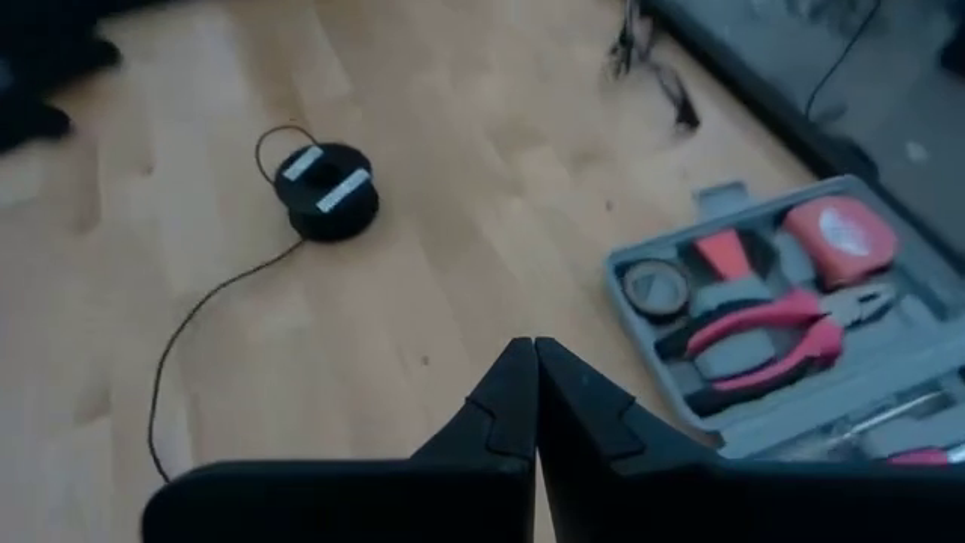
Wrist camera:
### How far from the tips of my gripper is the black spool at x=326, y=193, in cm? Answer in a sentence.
The separation between the fingertips and the black spool at x=326, y=193 measures 26.4 centimeters.

